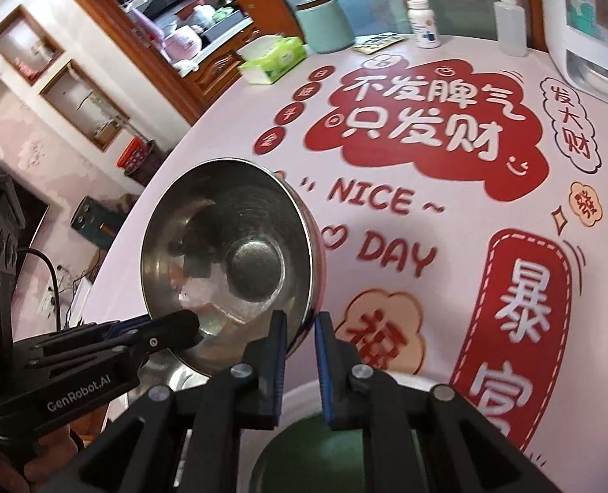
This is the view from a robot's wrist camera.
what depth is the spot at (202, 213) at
The spot at (202, 213) has a depth from the camera of 17.2 centimeters.

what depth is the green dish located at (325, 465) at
The green dish located at (325, 465) has a depth from the camera of 14.3 centimeters.

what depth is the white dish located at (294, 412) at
The white dish located at (294, 412) has a depth from the camera of 18.4 centimeters.

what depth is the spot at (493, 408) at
The spot at (493, 408) has a depth from the camera of 13.8 centimeters.

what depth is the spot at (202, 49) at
The spot at (202, 49) has a depth from the camera of 116.8 centimeters.

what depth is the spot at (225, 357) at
The spot at (225, 357) has a depth from the camera of 14.6 centimeters.

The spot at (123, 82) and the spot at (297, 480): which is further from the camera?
Given the spot at (123, 82) and the spot at (297, 480), the farther one from the lens is the spot at (123, 82).

